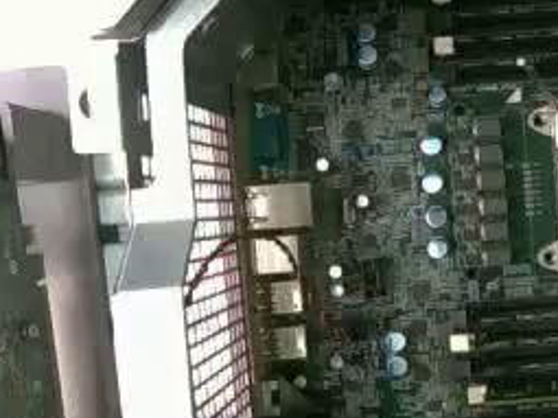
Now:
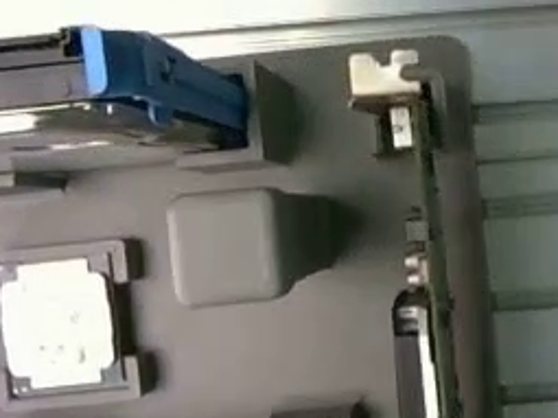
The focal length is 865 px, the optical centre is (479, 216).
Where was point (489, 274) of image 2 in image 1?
[107, 299]
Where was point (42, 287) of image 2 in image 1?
out of view
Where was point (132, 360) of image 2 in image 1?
out of view
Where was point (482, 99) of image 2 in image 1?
hidden
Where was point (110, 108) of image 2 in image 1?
out of view
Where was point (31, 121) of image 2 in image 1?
out of view
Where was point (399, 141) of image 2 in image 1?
out of view
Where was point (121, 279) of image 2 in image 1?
out of view
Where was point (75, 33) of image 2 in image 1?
out of view
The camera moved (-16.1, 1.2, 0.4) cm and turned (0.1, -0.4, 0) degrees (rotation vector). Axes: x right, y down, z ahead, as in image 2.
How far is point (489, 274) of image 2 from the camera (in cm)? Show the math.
Match in image 1: (107, 299)
Lens distortion: small
Without the rotation = (107, 299) rotated by (-0.1, 0.4, 0) degrees = (114, 300)
Disparity in x = 114 - 489 = -375 px
Pixels from centre = 114 - 479 = -365 px
Depth = (focal length * move right - pixels from centre * move ahead) / disparity = (865 * (-16.1) - (-365) * 0.4) / (-375) = (-13926.5 - (-146)) / (-375) = -13780.5 / (-375) = 36.7 cm
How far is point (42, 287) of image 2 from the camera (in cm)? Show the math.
Match in image 1: out of view, so can't triangulate
Depth ~ 34.3 cm
